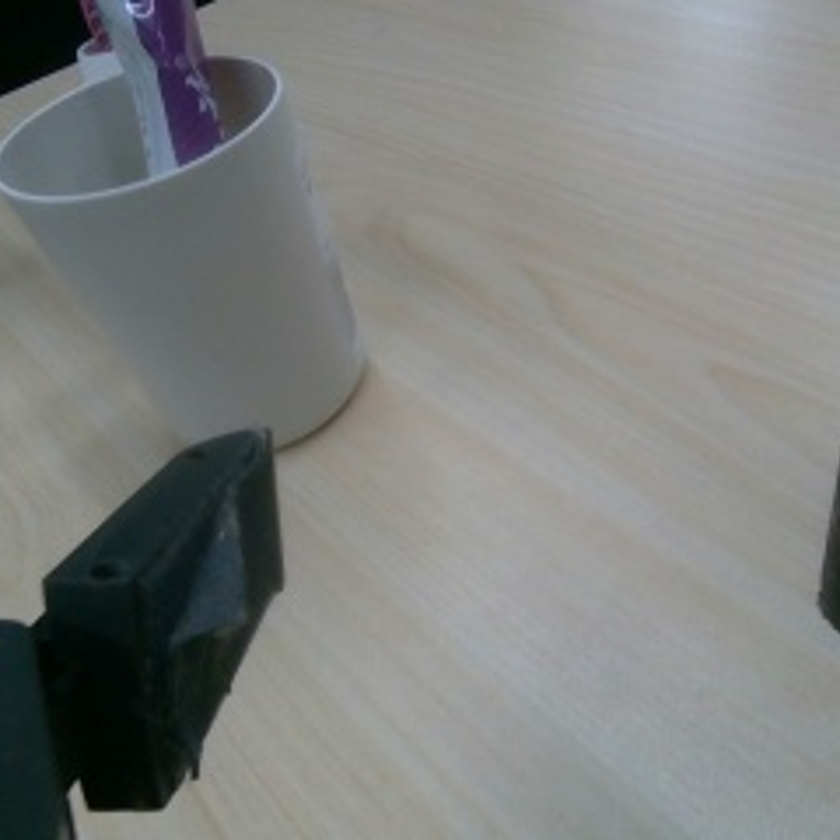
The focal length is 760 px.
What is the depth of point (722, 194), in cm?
29.9
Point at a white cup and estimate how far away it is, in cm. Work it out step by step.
Pixel: (190, 253)
Edges: (81, 297), (319, 223)
Apparent size = √((319 - 81)² + (297 - 223)²) = 249 px
Physical size ≈ 6.4 cm
Depth = focal length · physical size / apparent size = 760 · 6.4 / 249 = 19.5 cm
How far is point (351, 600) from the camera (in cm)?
20.3
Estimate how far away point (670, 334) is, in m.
0.250
